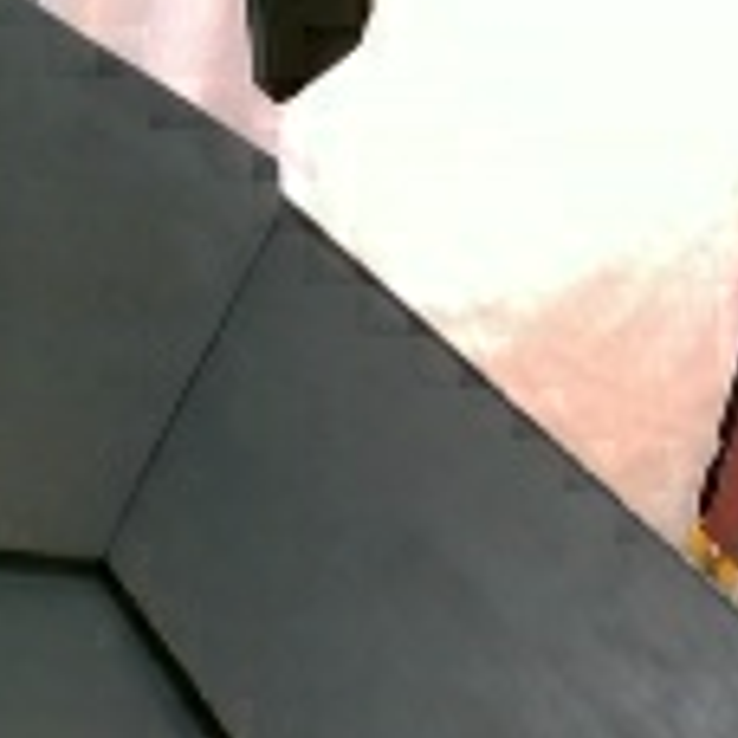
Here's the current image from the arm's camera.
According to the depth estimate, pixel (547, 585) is 46 centimeters from the camera.
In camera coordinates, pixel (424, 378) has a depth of 55 centimeters.
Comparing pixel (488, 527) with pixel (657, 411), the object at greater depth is pixel (657, 411).
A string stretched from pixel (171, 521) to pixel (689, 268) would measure 30 centimeters.
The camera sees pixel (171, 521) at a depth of 50 centimeters.
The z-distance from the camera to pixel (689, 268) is 57 centimeters.
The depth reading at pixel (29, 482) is 46 centimeters.
